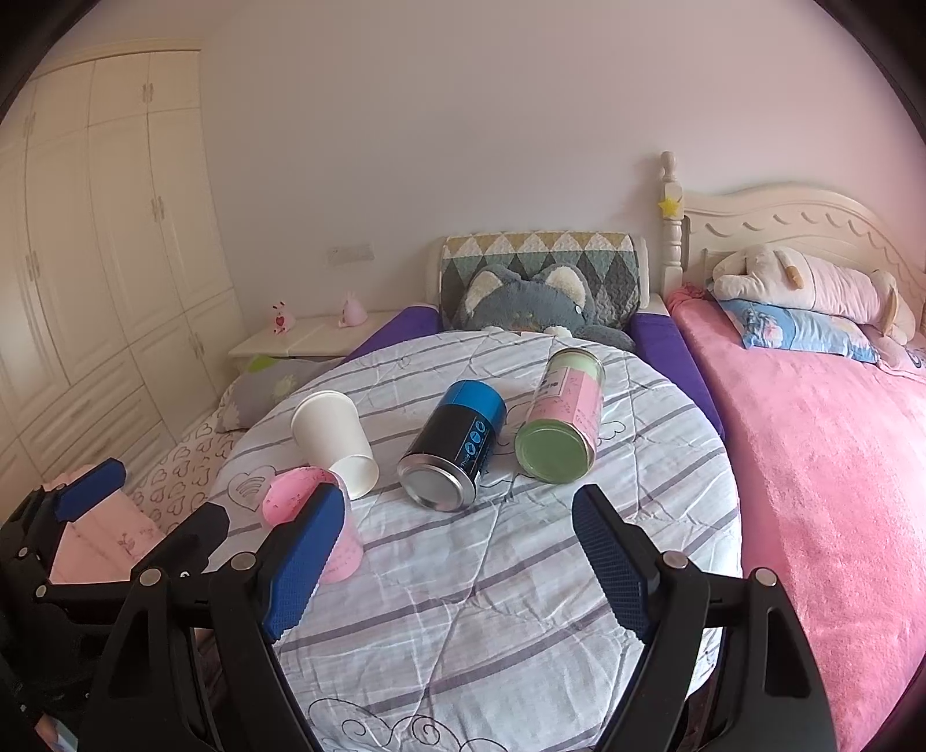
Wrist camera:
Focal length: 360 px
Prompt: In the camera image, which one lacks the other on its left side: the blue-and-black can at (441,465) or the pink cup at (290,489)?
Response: the pink cup

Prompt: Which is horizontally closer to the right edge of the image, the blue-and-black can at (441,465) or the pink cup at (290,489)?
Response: the blue-and-black can

